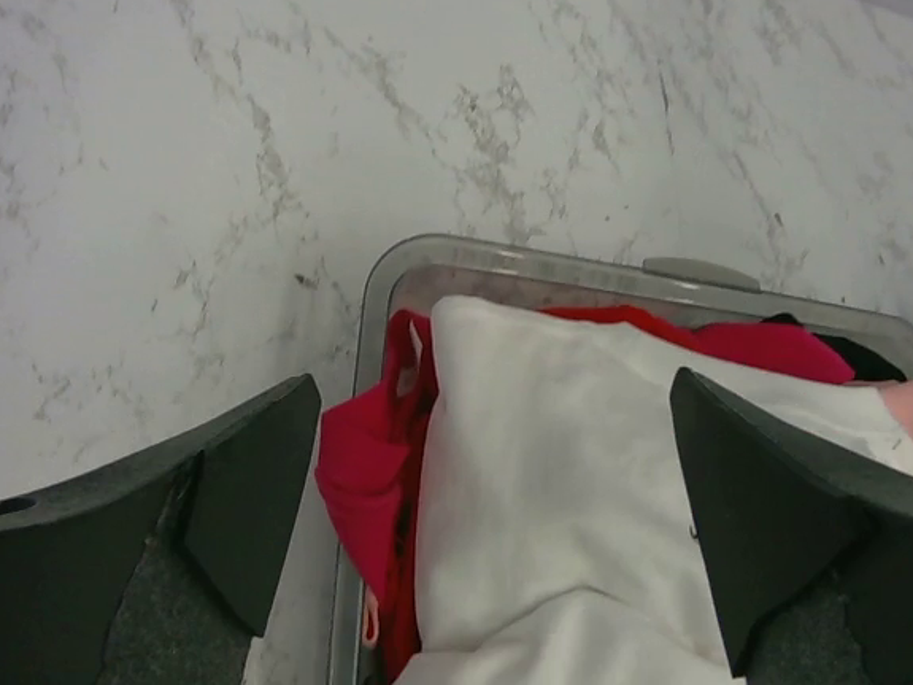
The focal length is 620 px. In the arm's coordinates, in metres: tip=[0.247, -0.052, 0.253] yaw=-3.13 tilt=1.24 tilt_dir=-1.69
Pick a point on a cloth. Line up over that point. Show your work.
Cloth: pixel (554, 495)
Spot straight below the gripper: (380, 448)
Error right in the image: about 0.072 m
Error up in the image: about -0.020 m
Image right, in the arm's axes = (cos(yaw), sin(yaw)) = (cos(-3.13), sin(-3.13)) = (-1.000, -0.012)
Image up, in the arm's axes = (-sin(yaw), cos(yaw)) = (0.012, -1.000)
Move = error right * image right + error up * image up = 0.072 * (-1.000, -0.012) + (-0.020) * (0.012, -1.000) = (-0.072, 0.019) m
Target = tip + move = (0.247, -0.052) + (-0.072, 0.019) = (0.175, -0.033) m
Distance to move = sqrt((-0.072)^2 + 0.019^2) = 0.074 m
Lined up before moving (within 0.02 m)? 0.074 >= 0.02, so no
